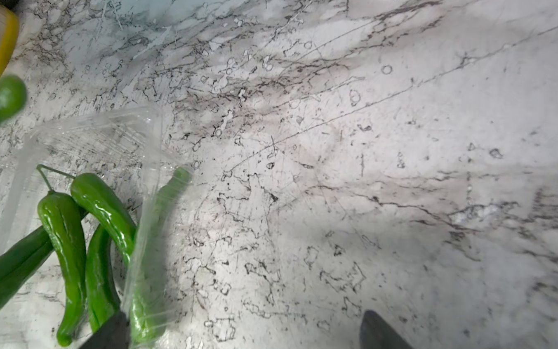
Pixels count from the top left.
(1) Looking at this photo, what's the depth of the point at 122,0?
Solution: 11.5 inches
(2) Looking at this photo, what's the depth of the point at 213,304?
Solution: 6.4 inches
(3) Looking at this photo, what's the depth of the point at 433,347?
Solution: 5.1 inches
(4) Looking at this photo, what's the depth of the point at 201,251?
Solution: 6.9 inches
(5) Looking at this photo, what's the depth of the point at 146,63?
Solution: 9.8 inches
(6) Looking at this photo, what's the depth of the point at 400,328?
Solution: 5.3 inches
